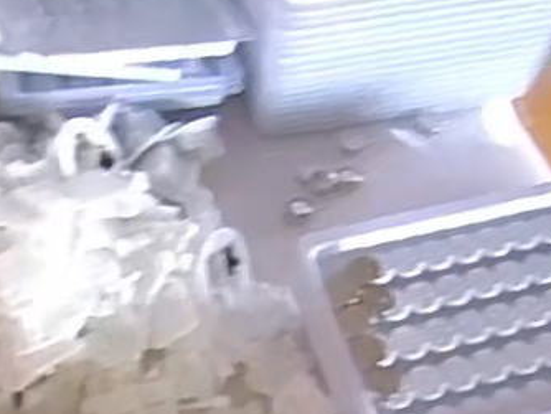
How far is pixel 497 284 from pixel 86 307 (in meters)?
0.143

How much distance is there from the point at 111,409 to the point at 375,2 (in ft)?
0.590

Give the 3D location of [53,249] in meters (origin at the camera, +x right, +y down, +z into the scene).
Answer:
(-0.076, 0.015, 0.344)

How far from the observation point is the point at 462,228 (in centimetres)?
37.0

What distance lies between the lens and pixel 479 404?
0.325 m

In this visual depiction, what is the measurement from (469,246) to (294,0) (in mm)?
110

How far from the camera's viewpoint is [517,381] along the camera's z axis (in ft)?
1.091

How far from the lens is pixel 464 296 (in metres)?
0.352

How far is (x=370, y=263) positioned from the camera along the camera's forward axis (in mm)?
351

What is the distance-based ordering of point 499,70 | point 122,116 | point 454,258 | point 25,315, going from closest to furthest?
point 25,315, point 454,258, point 122,116, point 499,70

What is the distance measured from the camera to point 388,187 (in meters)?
0.430

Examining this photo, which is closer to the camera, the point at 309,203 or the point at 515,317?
the point at 515,317

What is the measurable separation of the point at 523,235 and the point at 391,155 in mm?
82

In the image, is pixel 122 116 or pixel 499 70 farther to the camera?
pixel 499 70

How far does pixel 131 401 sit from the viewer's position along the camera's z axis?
1.147 ft

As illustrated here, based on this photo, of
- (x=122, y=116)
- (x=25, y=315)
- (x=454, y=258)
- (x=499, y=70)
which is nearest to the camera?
(x=25, y=315)

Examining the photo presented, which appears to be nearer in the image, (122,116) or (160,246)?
(160,246)

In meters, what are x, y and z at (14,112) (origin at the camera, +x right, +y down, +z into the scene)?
(-0.106, -0.038, 0.410)

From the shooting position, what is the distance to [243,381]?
0.361 metres

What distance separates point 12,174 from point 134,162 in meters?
0.051

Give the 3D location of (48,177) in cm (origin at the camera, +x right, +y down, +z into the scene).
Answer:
(-8.3, -1.1, 36.9)

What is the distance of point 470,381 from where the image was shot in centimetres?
33.1

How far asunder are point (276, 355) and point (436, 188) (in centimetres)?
11.5
